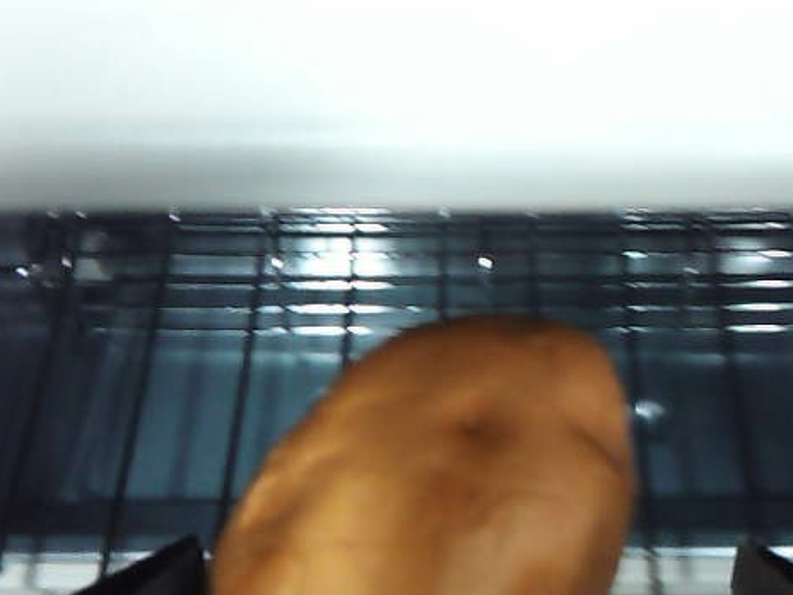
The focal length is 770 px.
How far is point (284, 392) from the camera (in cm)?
23.8
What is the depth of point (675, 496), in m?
0.216
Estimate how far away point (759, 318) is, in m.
0.248
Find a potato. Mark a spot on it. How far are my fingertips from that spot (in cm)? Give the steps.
Where the fingertips would meet: pixel (483, 556), depth ≈ 13.4 cm
Potato: pixel (438, 549), depth ≈ 9.9 cm
Ahead = object depth − fingertip depth = 9.9 − 13.4 = -3.5 cm
Right of the fingertips ≈ -0.6 cm
Down from the fingertips ≈ -0.8 cm
Distance = √(ahead² + right² + down²) = √((-3.5)² + (-0.6)² + (-0.8)²) = 3.6 cm
